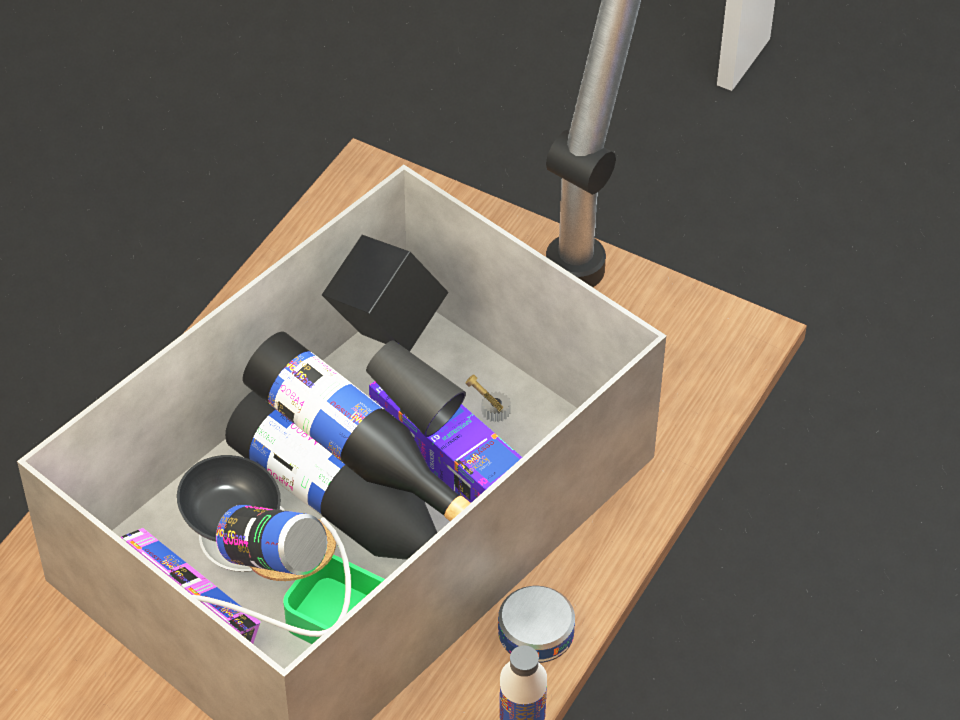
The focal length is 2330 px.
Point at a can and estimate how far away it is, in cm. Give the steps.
Location: (537, 621)
Edges: (498, 624), (574, 624)
Size in pixels = 574 - 498 = 76 px
Physical size ~ 8.4 cm
Depth = focal length * physical size / size in pixels = 2330 * 8.4 / 76 = 257.5 cm
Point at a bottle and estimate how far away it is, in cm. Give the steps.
Location: (345, 421)
Edges: (256, 351), (460, 512)
Size in pixels = sqrt((460 - 256)**2 + (512 - 351)**2) = 260 px
Physical size ~ 29.7 cm
Depth = focal length * physical size / size in pixels = 2330 * 29.7 / 260 = 266.2 cm
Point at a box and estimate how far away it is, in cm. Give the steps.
Location: (385, 292)
Edges: (342, 264), (428, 321)
Size in pixels = sqrt((428 - 342)**2 + (321 - 264)**2) = 103 px
Physical size ~ 12.0 cm
Depth = focal length * physical size / size in pixels = 2330 * 12.0 / 103 = 271.5 cm
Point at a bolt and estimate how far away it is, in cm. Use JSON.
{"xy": [483, 392], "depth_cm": 276.1}
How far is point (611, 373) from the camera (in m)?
2.699
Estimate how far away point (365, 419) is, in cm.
257.4
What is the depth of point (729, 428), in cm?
278.3
